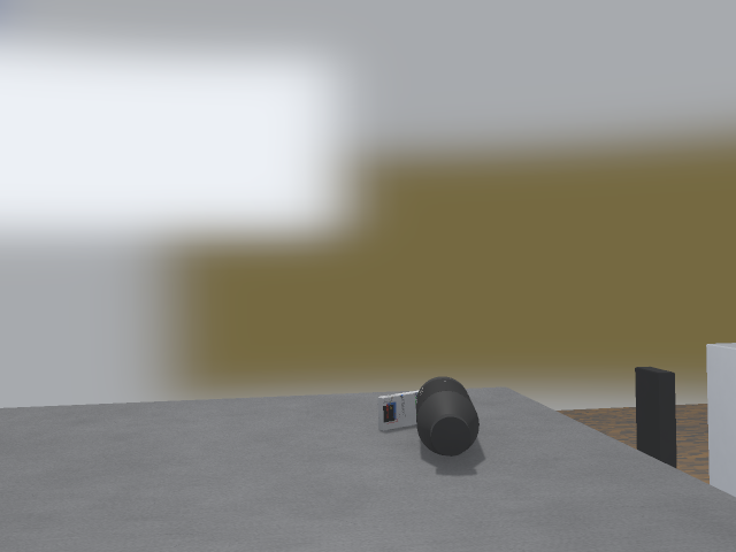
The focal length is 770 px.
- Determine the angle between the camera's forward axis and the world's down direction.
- Around 90 degrees
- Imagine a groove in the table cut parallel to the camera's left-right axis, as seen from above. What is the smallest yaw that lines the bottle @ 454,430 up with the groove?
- Around 87 degrees
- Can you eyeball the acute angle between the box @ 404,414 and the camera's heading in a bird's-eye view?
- Around 51 degrees
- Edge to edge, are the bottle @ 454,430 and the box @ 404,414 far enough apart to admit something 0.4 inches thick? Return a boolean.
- True
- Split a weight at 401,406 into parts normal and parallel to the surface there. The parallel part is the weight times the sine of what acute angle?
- Around 90 degrees
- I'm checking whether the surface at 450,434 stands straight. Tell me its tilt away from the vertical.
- Around 0 degrees
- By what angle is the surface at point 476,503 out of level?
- Around 0 degrees
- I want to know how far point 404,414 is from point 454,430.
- Around 6.7 inches
